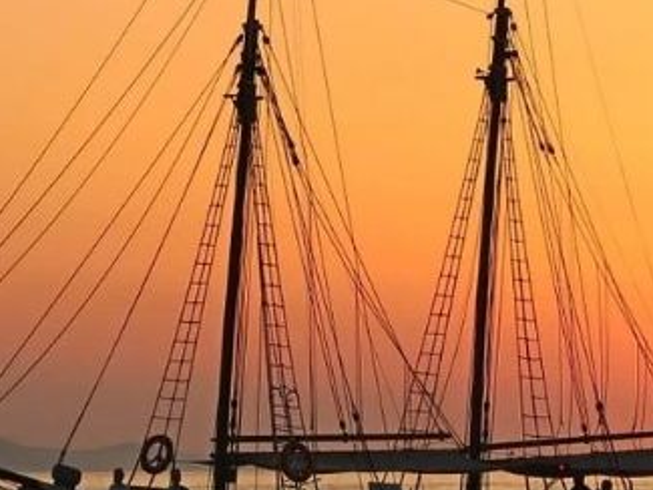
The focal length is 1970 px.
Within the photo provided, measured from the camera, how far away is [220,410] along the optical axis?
54.6m

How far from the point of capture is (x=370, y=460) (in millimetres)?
56891

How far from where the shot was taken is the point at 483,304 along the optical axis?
62411 mm

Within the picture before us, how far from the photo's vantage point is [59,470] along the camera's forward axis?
49338 millimetres

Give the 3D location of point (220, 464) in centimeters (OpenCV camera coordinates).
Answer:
(-292, 605, 5433)

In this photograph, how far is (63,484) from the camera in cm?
5020

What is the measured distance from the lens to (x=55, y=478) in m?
50.3

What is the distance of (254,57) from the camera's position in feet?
185

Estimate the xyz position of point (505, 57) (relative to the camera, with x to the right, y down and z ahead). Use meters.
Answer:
(5.68, -5.96, 62.50)

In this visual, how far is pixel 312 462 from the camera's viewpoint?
180 ft

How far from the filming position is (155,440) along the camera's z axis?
168 feet

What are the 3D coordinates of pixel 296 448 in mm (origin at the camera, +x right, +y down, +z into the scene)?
(-830, 5640, 54497)
